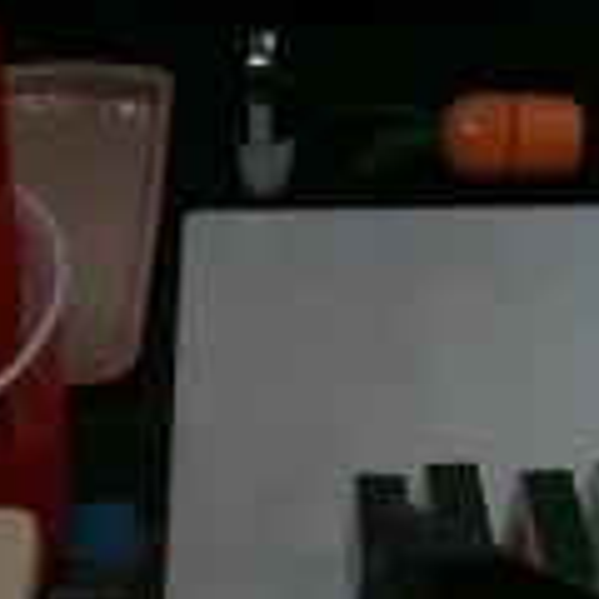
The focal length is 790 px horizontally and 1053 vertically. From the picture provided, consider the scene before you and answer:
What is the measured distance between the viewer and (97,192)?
1.488 feet

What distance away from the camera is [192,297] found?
1.327 feet

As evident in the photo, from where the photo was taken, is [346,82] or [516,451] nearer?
[516,451]

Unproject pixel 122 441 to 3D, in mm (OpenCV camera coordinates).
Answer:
(-81, 49, 351)

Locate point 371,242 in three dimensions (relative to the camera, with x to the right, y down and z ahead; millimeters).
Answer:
(39, -22, 434)

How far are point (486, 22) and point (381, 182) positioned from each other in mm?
161

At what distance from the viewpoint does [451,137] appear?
45.8 cm

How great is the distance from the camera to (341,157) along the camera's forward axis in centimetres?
47.8

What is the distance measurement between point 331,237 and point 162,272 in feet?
0.31

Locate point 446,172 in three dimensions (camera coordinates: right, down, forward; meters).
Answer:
(0.085, -0.055, 0.473)

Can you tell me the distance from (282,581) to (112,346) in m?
0.13

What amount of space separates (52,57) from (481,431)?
0.34 m

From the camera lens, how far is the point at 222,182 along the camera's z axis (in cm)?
46.3

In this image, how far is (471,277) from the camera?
0.42 metres

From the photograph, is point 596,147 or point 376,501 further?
point 596,147

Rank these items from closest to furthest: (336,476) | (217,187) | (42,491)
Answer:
(42,491), (336,476), (217,187)

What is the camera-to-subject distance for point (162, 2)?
573 millimetres

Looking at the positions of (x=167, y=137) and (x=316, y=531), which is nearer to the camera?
(x=316, y=531)

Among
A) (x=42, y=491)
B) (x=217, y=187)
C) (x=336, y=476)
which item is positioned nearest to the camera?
(x=42, y=491)

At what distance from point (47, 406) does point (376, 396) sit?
6.58 inches

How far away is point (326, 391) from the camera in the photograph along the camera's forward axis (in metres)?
0.37

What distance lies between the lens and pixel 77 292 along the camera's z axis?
0.41 meters

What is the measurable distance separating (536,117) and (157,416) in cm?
24.8
